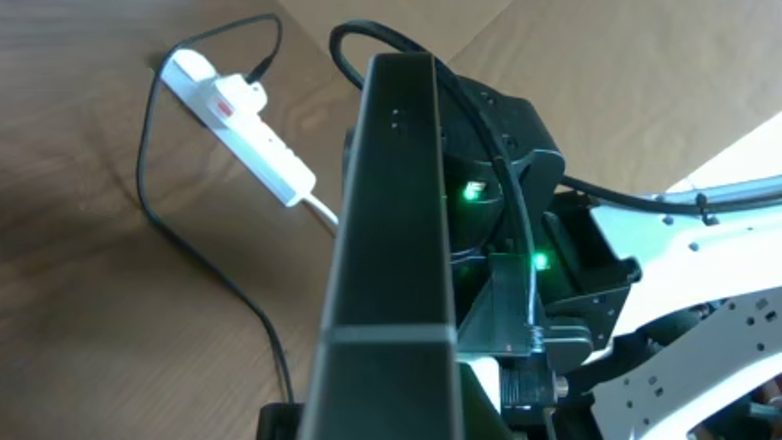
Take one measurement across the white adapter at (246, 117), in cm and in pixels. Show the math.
Actual span ≈ 20.3 cm
Endpoints: (178, 49), (312, 184)
Apparent span = √((312 - 178)² + (184 - 49)²) = 190 px
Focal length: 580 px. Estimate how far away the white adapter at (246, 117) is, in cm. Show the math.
Depth = focal length · actual span / apparent span = 580 · 20.3 / 190 = 62.0 cm
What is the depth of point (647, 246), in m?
0.281
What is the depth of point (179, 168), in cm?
54.4
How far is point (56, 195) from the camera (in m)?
0.422
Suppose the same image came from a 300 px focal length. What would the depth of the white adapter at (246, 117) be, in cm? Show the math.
Depth = focal length · actual span / apparent span = 300 · 20.3 / 190 = 32.1 cm
